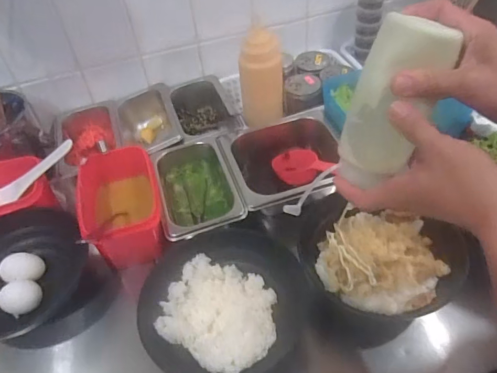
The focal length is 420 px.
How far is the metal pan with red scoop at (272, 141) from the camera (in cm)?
64.1
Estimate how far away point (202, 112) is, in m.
0.71
